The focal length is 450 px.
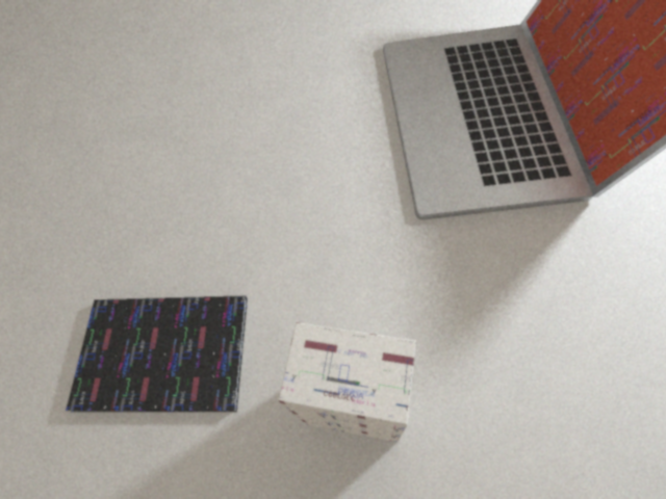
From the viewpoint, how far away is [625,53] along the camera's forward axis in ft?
1.779

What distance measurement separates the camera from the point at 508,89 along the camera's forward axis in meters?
0.662

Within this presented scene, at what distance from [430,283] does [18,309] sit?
0.529 metres

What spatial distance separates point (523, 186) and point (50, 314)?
24.76 inches

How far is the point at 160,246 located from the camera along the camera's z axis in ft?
1.989

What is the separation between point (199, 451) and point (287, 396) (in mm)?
206

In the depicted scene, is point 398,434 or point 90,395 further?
point 90,395

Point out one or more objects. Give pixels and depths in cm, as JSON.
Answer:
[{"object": "laptop", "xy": [561, 99], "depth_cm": 63.3}, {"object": "book", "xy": [161, 356], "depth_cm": 52.5}]

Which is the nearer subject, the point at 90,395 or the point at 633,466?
the point at 633,466

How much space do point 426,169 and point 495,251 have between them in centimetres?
14.1

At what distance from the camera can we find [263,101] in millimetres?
712

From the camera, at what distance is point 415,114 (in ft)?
2.156

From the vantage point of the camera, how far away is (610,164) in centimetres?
55.2

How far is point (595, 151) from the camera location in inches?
22.57

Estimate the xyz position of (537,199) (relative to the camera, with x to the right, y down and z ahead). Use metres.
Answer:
(0.257, -0.064, 0.578)

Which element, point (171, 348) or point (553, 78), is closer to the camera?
point (171, 348)

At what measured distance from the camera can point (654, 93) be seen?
19.93 inches

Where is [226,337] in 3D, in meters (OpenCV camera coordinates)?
(-0.125, 0.103, 0.529)
